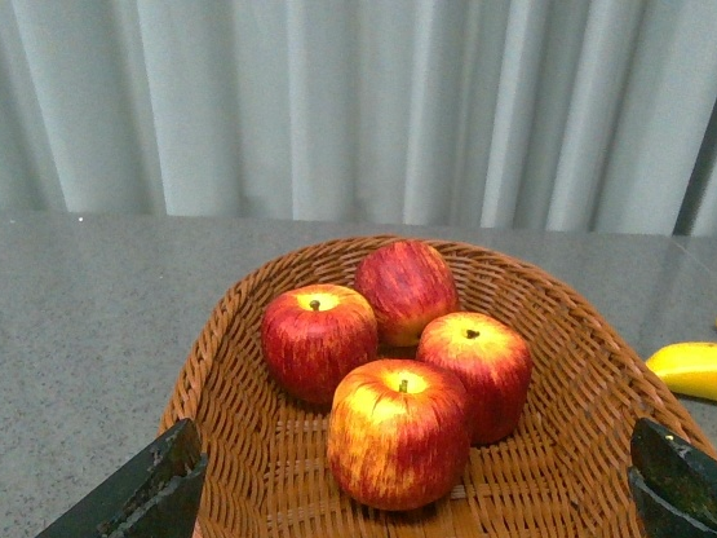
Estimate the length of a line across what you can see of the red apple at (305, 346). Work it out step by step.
True size ≈ 7.1 cm
Edges: (274, 377), (359, 294)
Size in the image = sqrt((359 - 274)^2 + (377 - 294)^2) = 119 px
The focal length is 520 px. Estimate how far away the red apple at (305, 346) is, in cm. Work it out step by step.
Depth = focal length * true size / size in the image = 520 * 7.1 / 119 = 31.0 cm
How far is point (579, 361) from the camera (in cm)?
31.0
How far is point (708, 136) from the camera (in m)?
0.601
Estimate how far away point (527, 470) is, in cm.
28.2
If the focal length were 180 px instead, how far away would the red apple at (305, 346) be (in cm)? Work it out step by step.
Depth = focal length * true size / size in the image = 180 * 7.1 / 119 = 10.7 cm
